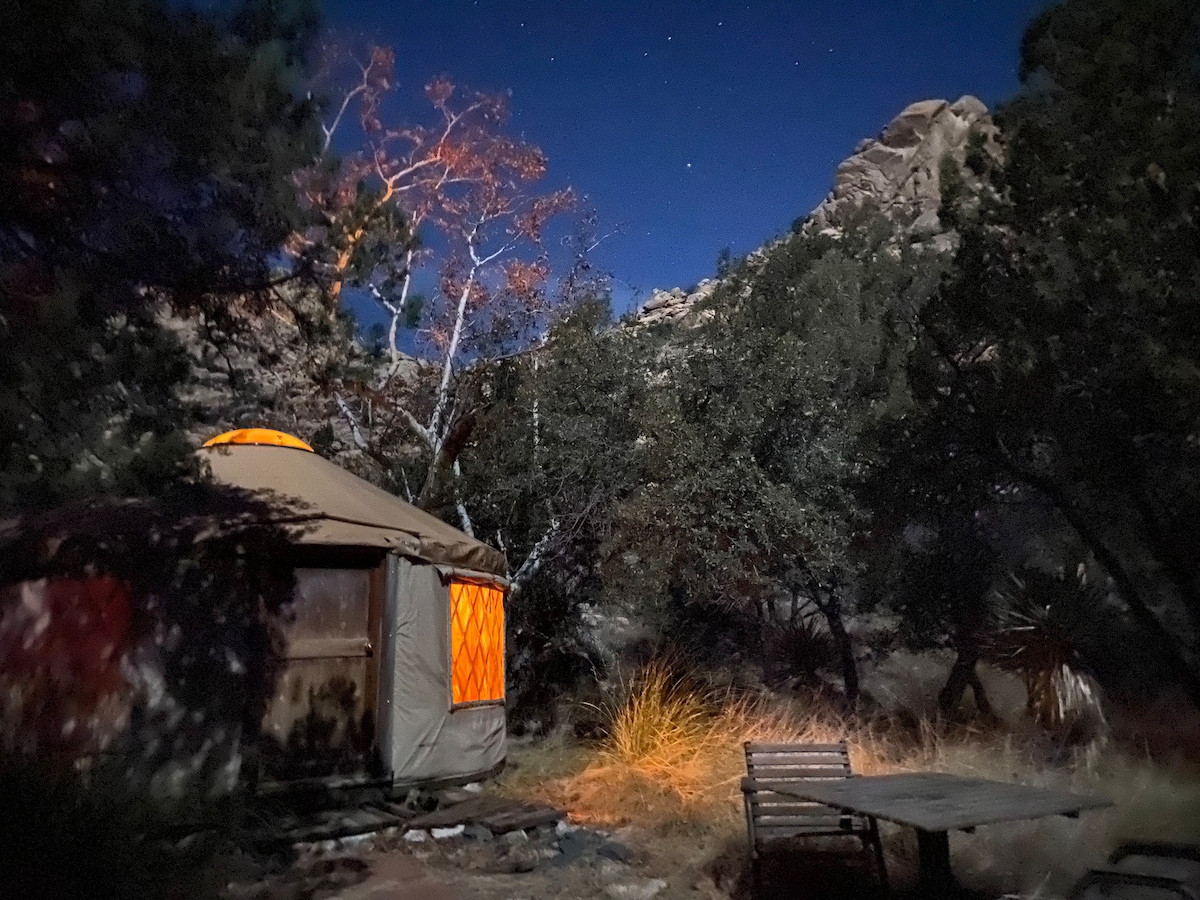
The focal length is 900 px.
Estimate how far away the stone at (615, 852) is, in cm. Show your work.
Endpoints: (596, 849), (633, 857)
Physical size ≈ 21.2 cm
Apparent size = √((633 − 596)² + (857 − 849)²) = 38 px
Distance from the camera = focal length × physical size ÷ apparent size = 900 × 21.2 ÷ 38 = 502.1 cm
